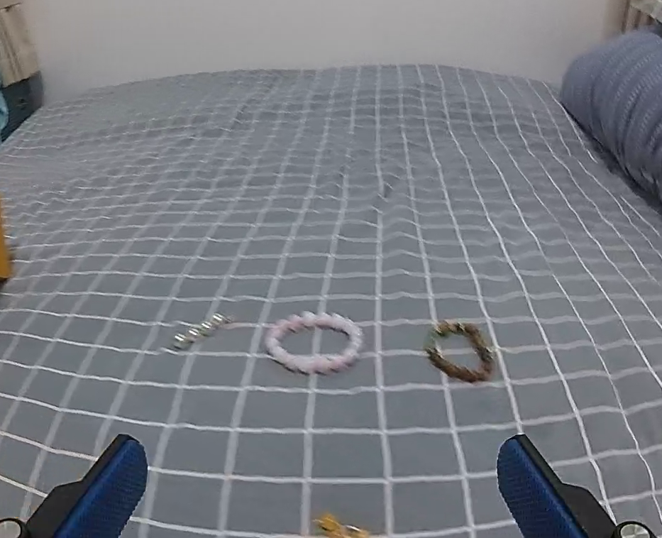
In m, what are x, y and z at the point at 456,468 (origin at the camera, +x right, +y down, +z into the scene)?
(0.081, 0.126, 0.251)

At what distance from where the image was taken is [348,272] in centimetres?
43.6

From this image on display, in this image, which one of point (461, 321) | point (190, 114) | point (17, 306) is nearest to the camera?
point (461, 321)

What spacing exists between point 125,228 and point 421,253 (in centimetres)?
37.7

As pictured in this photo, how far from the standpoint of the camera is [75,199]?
641mm

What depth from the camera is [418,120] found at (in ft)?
2.75

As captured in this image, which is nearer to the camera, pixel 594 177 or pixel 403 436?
pixel 403 436

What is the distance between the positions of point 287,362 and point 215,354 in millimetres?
62

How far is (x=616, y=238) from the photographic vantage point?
505 mm

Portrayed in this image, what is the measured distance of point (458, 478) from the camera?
0.804ft

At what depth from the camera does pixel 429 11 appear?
0.96 meters

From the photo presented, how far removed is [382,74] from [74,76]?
0.92 metres

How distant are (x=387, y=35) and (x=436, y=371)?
0.98 meters

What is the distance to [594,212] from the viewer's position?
1.865ft

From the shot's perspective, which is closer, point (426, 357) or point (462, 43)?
point (426, 357)

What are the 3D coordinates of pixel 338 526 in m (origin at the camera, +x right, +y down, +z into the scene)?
(0.005, 0.146, 0.218)

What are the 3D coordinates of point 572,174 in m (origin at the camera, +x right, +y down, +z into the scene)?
(0.425, -0.177, 0.679)

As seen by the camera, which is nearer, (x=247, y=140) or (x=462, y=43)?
(x=247, y=140)

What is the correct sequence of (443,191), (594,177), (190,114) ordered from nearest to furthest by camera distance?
(443,191) → (594,177) → (190,114)

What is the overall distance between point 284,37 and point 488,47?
0.53 metres

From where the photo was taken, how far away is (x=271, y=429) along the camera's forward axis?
0.911ft

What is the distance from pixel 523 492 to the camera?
89mm

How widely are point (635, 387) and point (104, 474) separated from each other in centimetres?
37.3
